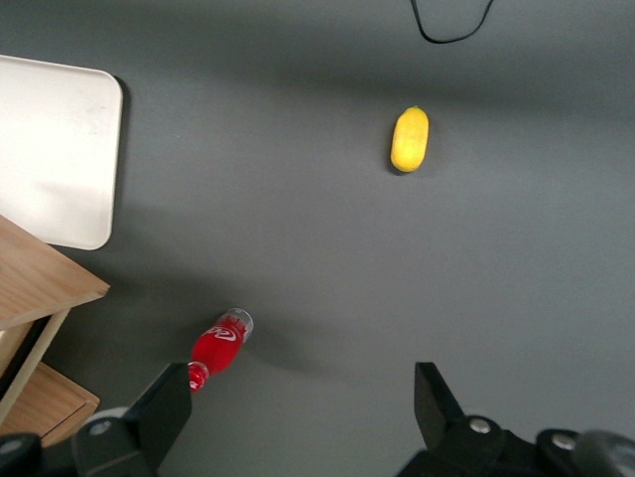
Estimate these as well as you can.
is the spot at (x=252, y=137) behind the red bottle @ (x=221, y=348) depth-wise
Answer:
Yes.
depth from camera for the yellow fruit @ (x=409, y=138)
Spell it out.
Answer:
Fifty-one centimetres.
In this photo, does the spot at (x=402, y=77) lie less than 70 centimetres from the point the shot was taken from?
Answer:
Yes.
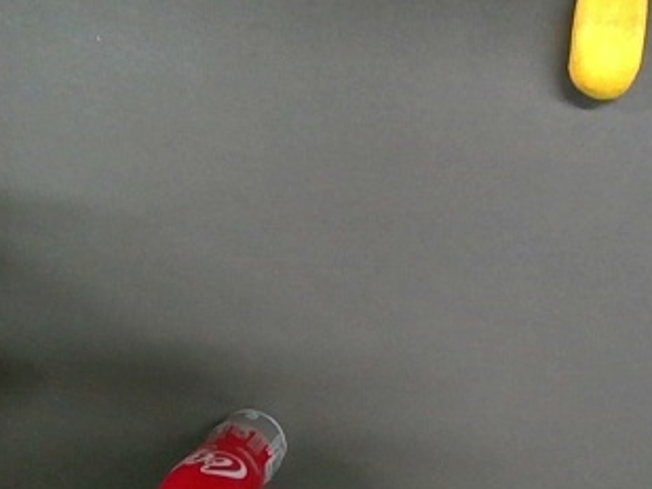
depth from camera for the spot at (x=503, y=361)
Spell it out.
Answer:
Fifty-seven centimetres.
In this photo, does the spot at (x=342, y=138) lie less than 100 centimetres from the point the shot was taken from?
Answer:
Yes.
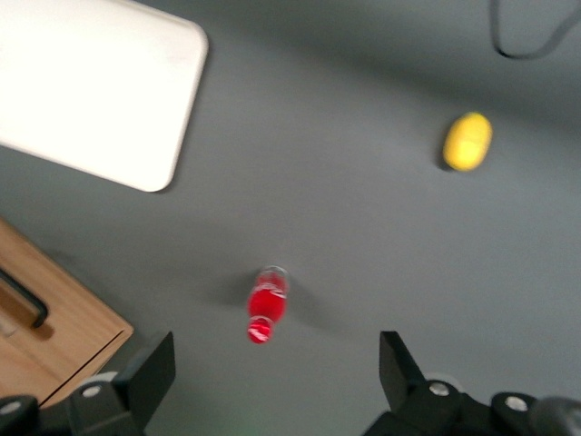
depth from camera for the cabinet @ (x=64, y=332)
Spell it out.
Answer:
Fifty-one centimetres.
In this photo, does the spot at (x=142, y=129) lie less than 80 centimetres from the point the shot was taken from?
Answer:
Yes.
